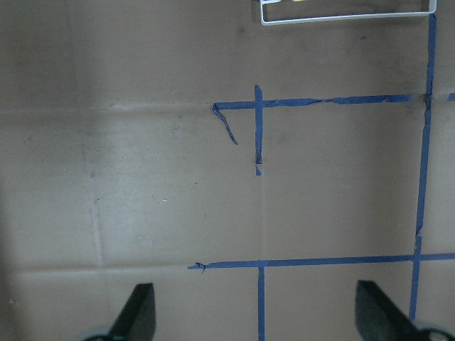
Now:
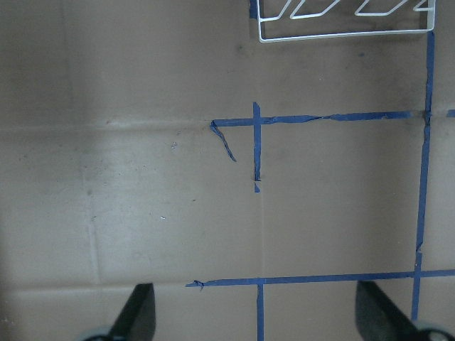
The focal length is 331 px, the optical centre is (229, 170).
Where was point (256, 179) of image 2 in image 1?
[257, 162]
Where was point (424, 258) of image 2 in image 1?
[423, 241]
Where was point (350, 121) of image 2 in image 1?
[351, 104]
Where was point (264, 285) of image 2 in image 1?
[265, 268]
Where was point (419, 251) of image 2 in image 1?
[419, 235]
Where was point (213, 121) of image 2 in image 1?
[215, 104]
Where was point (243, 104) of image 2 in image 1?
[245, 87]
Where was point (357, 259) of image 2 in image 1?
[357, 242]
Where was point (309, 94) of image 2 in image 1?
[311, 77]
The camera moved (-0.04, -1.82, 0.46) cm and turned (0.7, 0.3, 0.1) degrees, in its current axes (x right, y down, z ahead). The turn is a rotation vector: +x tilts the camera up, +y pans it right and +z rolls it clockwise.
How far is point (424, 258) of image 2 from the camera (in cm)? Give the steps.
Same point in image 1: (423, 241)
Lens distortion: small
Corrected for the turn = (423, 241) rotated by (-0.7, -0.3, -0.1) degrees = (421, 245)
Parallax in y = 245 - 258 = -13 px
Pixels from centre = 245 - 170 = 75 px
Depth = (focal length × move down - pixels from centre × move ahead) / parallax = (331 × (-1.82) - 75 × 0.46) / (-13) = (-602.42 - 34.5) / (-13) = -636.92 / (-13) = 49.0 cm
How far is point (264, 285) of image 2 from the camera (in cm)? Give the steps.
Same point in image 1: (265, 268)
Lens distortion: small
Corrected for the turn = (265, 268) rotated by (-0.7, -0.3, -0.1) degrees = (264, 272)
Parallax in y = 272 - 285 = -13 px
Pixels from centre = 272 - 170 = 102 px
Depth = (focal length × move down - pixels from centre × move ahead) / parallax = (331 × (-1.82) - 102 × 0.46) / (-13) = (-602.42 - 46.92) / (-13) = -649.34 / (-13) = 49.9 cm
